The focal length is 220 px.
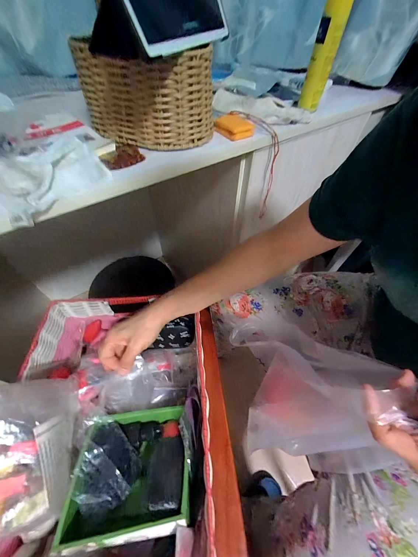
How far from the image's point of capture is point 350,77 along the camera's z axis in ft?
2.015

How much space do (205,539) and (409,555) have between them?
0.772 feet

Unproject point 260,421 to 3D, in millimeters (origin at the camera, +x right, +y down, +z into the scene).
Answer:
(82, 228, 344)

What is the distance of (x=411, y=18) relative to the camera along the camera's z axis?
0.515 meters

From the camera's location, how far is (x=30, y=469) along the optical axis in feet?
0.741

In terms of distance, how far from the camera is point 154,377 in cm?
37.7

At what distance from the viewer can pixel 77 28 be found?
455 millimetres

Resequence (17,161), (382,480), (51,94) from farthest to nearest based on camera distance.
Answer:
(51,94) > (382,480) > (17,161)

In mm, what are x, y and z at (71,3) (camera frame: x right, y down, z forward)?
(-250, -499, 391)

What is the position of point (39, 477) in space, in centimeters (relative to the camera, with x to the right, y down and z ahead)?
(-18.0, 21.2, 22.9)

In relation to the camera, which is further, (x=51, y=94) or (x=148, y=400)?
(x=51, y=94)

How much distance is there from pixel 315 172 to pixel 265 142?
0.258m

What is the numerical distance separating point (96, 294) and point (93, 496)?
36.83 inches

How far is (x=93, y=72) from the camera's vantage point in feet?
0.969

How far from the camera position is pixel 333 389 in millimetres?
217

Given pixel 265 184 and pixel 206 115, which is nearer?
pixel 206 115

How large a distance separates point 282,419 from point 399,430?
0.541 ft

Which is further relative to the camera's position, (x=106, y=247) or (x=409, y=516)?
(x=106, y=247)

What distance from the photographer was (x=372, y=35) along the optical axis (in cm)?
56.1

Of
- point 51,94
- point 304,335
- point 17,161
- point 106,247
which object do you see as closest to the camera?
point 17,161

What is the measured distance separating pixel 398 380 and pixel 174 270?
1.047m

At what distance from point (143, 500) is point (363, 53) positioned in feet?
3.523

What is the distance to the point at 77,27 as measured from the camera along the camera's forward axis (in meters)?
0.449
